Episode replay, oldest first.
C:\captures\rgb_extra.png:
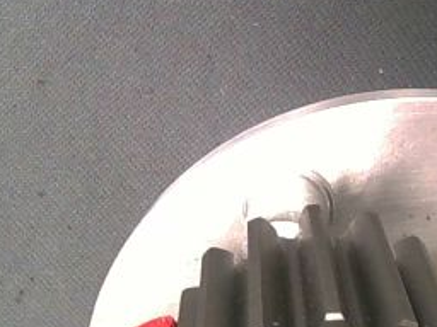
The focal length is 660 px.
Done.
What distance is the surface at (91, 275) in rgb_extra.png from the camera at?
~15.0 cm
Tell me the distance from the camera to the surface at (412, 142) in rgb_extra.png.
~11.5 cm
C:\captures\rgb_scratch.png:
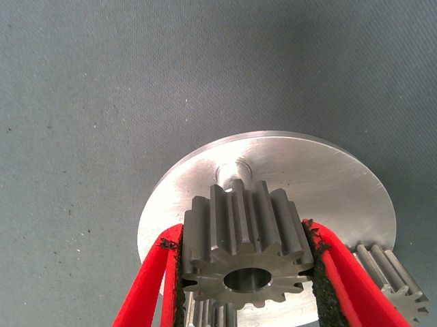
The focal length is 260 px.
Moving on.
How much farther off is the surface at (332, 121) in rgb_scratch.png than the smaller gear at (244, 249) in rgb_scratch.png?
~4.4 cm
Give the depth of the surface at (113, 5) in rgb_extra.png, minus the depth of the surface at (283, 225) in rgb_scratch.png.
4.8 cm
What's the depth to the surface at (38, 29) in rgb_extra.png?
~13.4 cm
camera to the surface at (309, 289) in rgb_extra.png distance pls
~8.2 cm
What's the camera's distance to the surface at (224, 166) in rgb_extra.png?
~12.1 cm
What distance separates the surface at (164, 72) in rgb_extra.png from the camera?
~13.3 cm
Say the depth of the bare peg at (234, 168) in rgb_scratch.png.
~11.4 cm
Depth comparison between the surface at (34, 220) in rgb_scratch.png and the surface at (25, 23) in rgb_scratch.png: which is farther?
the surface at (34, 220) in rgb_scratch.png
